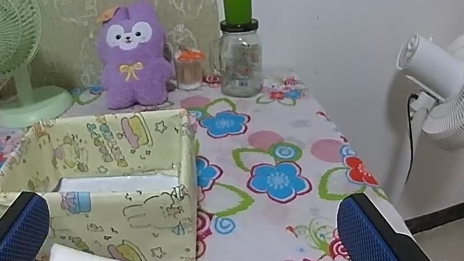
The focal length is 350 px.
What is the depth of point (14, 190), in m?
0.329
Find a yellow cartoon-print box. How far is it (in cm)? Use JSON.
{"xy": [115, 206], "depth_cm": 28.2}
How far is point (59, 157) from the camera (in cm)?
43.5
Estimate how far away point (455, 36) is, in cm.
77.6
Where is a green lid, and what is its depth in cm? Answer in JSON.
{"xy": [237, 10], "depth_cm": 61.6}
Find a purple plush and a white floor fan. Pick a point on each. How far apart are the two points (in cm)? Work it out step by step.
Purple plush: pixel (134, 59), depth ≈ 65.8 cm
White floor fan: pixel (452, 86), depth ≈ 61.7 cm
Gap in the image plane ≈ 67.9 cm
Depth gap = 65.8 - 61.7 = 4.1 cm
Straight-line distance = √(gap in the image plane² + depth gap²) = √(67.9² + 4.1²) = 68.0 cm
